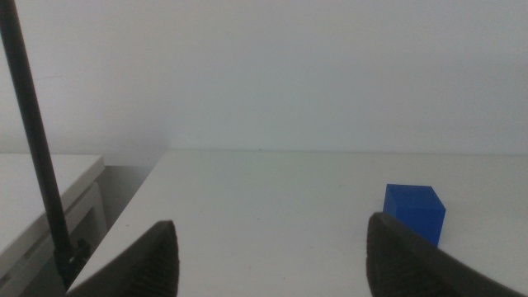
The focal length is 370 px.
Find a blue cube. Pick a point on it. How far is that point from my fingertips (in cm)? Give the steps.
Where the fingertips would meet: at (279, 240), depth ≈ 11.9 cm
Blue cube: at (412, 212), depth ≈ 38.9 cm
Ahead = object depth - fingertip depth = 38.9 - 11.9 = 27.0 cm
Right of the fingertips ≈ 14.7 cm
Down from the fingertips ≈ 3.6 cm
Straight-line distance = sqrt(ahead^2 + right^2 + down^2) = sqrt(27.0^2 + 14.7^2 + 3.6^2) = 31.0 cm
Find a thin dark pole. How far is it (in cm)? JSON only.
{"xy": [34, 131], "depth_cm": 43.5}
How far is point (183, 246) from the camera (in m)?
0.429
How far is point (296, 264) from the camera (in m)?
0.397
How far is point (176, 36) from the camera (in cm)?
60.0
